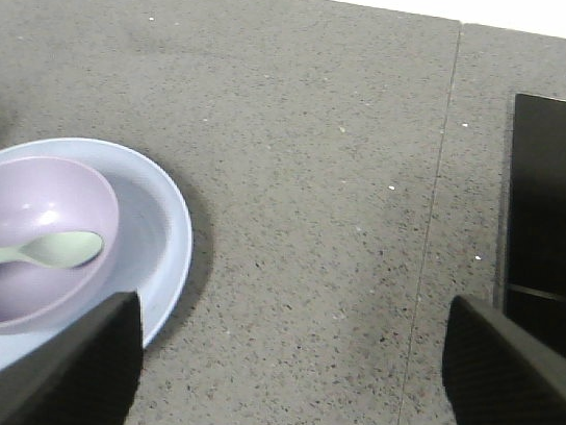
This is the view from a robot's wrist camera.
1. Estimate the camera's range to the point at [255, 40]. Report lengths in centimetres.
56.3 centimetres or so.
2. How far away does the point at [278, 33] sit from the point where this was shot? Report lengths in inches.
Depth: 22.4 inches.
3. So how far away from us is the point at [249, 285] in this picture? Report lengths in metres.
About 0.387 metres.
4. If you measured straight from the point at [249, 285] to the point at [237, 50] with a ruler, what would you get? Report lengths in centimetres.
Approximately 28.5 centimetres.
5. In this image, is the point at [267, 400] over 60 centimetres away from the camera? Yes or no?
No
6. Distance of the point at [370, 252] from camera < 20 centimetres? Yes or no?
No
